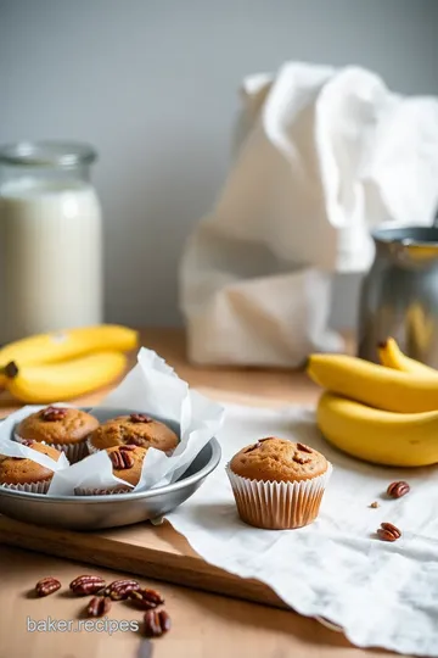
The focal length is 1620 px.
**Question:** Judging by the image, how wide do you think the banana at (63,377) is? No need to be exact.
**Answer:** 0.03 metres.

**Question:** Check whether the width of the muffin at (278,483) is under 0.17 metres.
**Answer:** Yes.

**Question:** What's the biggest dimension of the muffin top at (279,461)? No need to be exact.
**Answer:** 0.07 metres.

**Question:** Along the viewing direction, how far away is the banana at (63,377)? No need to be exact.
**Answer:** 1.49 metres.

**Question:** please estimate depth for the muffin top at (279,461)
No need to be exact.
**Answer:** 1.21 metres.

